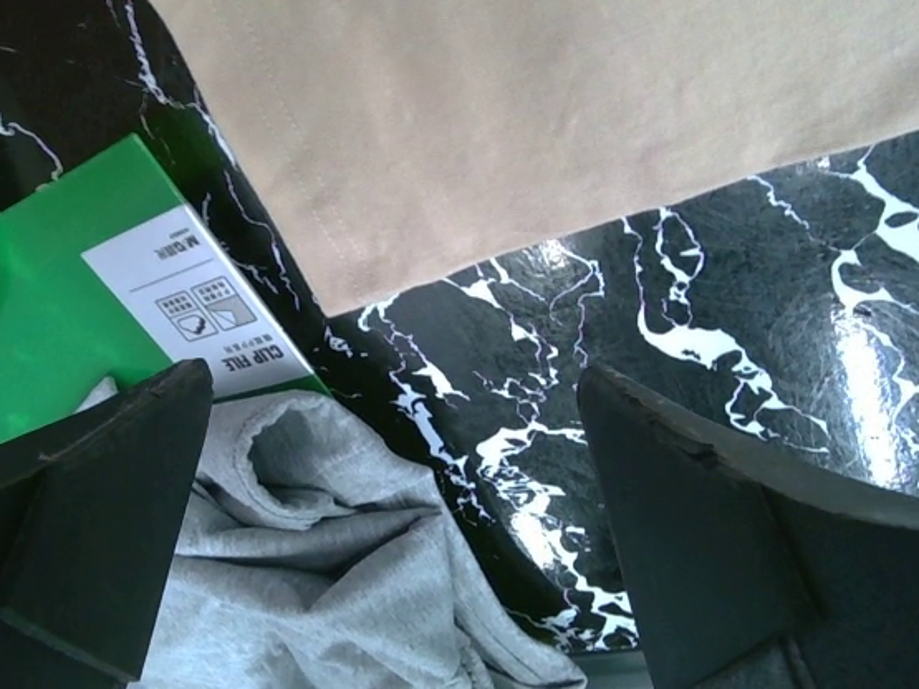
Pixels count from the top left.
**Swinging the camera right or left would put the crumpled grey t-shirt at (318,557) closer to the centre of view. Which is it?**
Left.

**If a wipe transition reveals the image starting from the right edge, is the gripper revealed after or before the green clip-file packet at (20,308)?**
Before.

